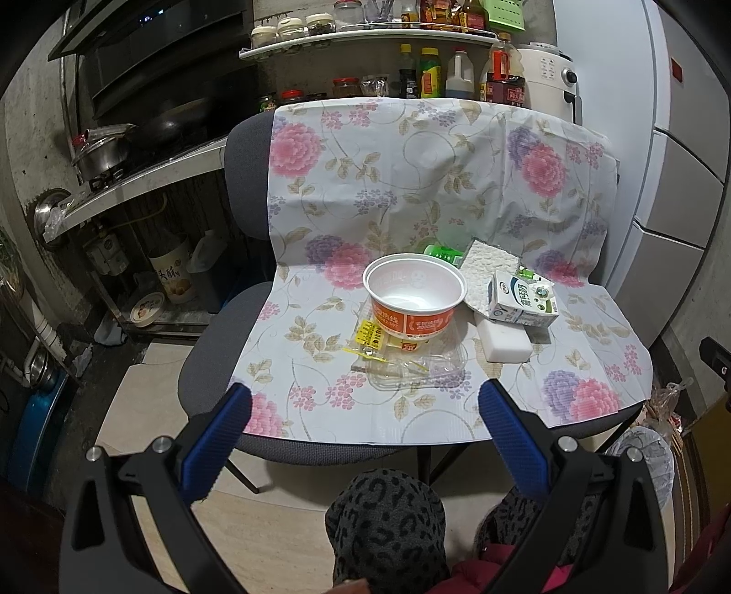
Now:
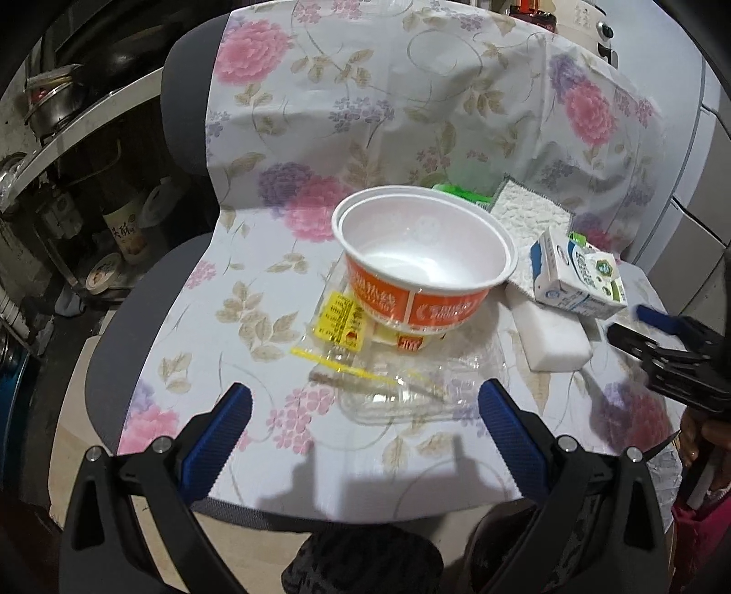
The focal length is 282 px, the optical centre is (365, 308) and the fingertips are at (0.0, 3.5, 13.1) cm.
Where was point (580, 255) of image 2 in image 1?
[522, 286]
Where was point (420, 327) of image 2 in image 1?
[413, 335]
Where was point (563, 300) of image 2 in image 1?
[507, 316]
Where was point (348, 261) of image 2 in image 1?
[372, 301]
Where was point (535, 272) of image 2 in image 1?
[489, 300]
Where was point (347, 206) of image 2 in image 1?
[371, 269]
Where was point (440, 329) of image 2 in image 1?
[425, 336]
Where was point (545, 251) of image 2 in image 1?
[493, 286]
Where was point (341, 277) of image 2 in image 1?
[368, 311]
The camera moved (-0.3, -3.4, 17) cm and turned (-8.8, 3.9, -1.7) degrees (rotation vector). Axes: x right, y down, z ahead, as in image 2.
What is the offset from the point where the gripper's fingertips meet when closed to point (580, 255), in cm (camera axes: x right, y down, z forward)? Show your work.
Match in image 1: (522, 286)
Lens distortion: too large to triangulate
Depth by eye ≈ 22.3 cm
Right of the camera ≈ 22.1 cm
Down from the camera ≈ -5.4 cm
From the fingertips = (right, down, depth) − fingertips = (22.1, -5.4, 22.3) − (0.0, 3.5, 13.1) = (22.1, -8.9, 9.2) cm
Between the fingers? no
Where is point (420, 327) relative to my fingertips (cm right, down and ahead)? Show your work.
Match in image 1: (413, 335)
Lens distortion: small
Without the rotation = (413, 335) rotated by (8.8, -3.9, 1.7) degrees = (393, 293)
Disparity in y = 293 − 327 = -34 px
Pixels from centre = 293 − 308 = -15 px
Depth = (focal length × move down − pixels from centre × move ahead) ÷ disparity = (282 × (-3.4) − (-15) × 17) ÷ (-34) = (-958.8 − (-255)) ÷ (-34) = -703.8 ÷ (-34) = 20.7 cm
Right of the camera = (x − centre x) × depth ÷ focal length = (420 − 365) × 20.7 ÷ 282 = 4.0 cm
Down from the camera = (y − centre y) × depth ÷ focal length = (327 − 308) × 20.7 ÷ 282 = 1.4 cm
From the fingertips = (right, down, depth) − fingertips = (4.0, 1.4, 20.7) − (0.0, 3.5, 13.1) = (4.0, -2.1, 7.6) cm
Between the fingers? no
